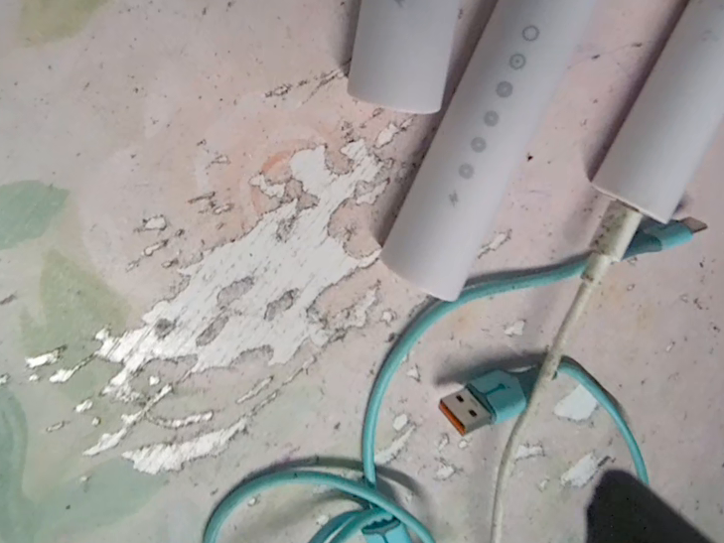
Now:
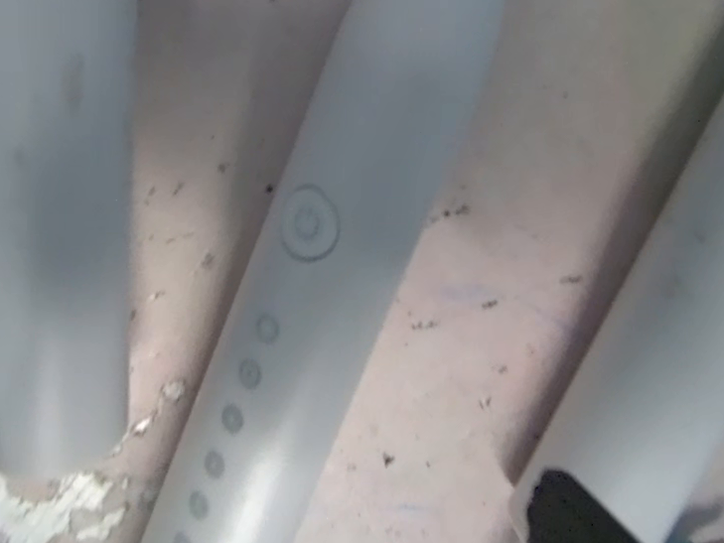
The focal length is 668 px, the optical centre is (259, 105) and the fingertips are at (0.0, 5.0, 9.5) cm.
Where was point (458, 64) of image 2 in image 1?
out of view
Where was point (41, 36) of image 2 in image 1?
out of view
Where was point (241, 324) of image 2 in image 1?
[507, 36]
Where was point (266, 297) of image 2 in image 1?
[530, 15]
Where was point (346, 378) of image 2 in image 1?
[556, 73]
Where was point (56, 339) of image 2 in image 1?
[435, 26]
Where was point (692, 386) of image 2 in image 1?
[702, 107]
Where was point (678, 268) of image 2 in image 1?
[709, 24]
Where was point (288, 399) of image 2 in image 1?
[536, 79]
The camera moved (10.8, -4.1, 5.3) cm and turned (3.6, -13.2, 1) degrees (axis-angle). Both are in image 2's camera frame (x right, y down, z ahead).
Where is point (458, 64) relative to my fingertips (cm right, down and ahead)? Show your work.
In image 1: out of view, so can't triangulate
Depth by eye ≈ 10.4 cm
Right of the camera = (x - centre x) · depth / focal length = (458 - 259) · 10.4 / 668 = 3.1 cm
Down from the camera = (y - centre y) · depth / focal length = (64 - 105) · 10.4 / 668 = -0.6 cm
From the fingertips = (right, down, depth) - fingertips = (3.1, -0.6, 10.4) - (0.0, 5.0, 9.5) = (3.1, -5.6, 0.9) cm
Would closing now pinch that exact spot? no
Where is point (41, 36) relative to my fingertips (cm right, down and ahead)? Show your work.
In image 1: out of view, so can't triangulate
Depth by eye ≈ 8.7 cm
Right of the camera = (x - centre x) · depth / focal length = (41 - 259) · 8.7 / 668 = -2.8 cm
Down from the camera = (y - centre y) · depth / focal length = (36 - 105) · 8.7 / 668 = -0.9 cm
From the fingertips = (right, down, depth) - fingertips = (-2.8, -0.9, 8.7) - (0.0, 5.0, 9.5) = (-2.8, -5.9, -0.8) cm
Would closing now pinch that exact spot? no
